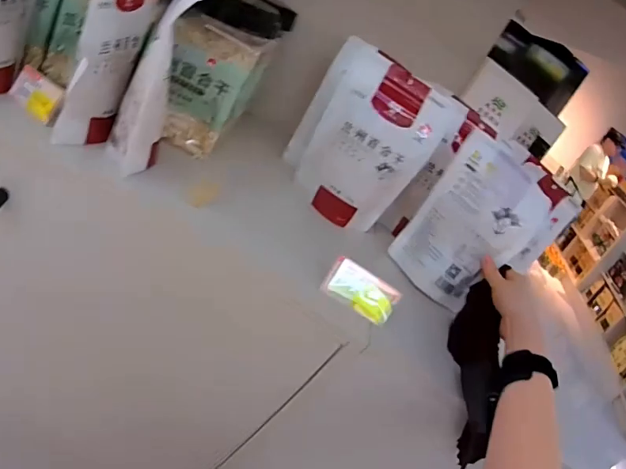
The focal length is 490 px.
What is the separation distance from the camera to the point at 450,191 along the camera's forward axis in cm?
57.4

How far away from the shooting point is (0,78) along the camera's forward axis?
419mm

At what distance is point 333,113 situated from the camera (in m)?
0.575

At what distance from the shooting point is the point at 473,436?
0.436m

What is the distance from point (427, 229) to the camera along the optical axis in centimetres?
58.9

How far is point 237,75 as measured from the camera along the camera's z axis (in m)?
0.496

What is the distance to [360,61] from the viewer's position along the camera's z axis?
22.00 inches

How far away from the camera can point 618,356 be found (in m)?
3.420

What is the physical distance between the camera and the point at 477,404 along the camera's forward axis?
0.455 meters
